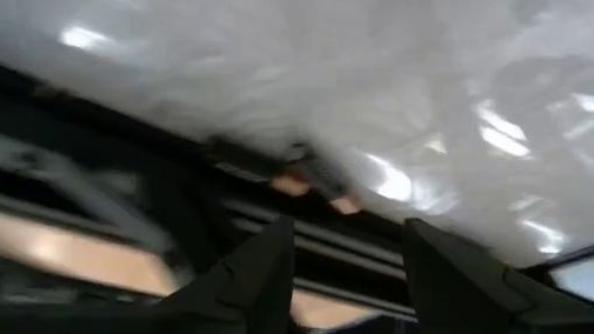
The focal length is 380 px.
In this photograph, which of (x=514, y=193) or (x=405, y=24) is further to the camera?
(x=514, y=193)

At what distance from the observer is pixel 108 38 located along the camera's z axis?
11.7cm

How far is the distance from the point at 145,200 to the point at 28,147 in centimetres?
4.0

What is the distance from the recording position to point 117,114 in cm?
14.1

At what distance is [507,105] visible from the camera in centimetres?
13.5

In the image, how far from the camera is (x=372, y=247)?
0.187m

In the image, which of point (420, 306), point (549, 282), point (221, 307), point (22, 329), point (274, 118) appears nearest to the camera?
point (22, 329)

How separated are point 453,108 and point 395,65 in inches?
1.22

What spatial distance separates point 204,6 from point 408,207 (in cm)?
13.4

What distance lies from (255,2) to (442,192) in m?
0.123

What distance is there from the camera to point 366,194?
7.19 inches

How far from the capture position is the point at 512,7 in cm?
10.6

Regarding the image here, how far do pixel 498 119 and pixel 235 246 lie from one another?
10.8cm

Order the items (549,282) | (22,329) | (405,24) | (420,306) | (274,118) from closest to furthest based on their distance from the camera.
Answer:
(22,329)
(420,306)
(405,24)
(274,118)
(549,282)

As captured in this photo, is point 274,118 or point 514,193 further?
point 514,193

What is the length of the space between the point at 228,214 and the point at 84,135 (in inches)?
2.29

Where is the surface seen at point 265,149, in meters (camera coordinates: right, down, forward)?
(-0.013, -0.007, 0.158)

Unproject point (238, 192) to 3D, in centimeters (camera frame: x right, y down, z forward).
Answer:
(-2.4, 1.0, 15.7)

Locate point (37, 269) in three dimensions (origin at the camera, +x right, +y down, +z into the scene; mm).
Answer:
(-177, 70, 259)

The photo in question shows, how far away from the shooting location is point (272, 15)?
11.0cm

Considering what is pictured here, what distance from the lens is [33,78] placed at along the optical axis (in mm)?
130

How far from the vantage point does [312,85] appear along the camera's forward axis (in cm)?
13.0

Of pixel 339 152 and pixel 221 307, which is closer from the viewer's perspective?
pixel 221 307
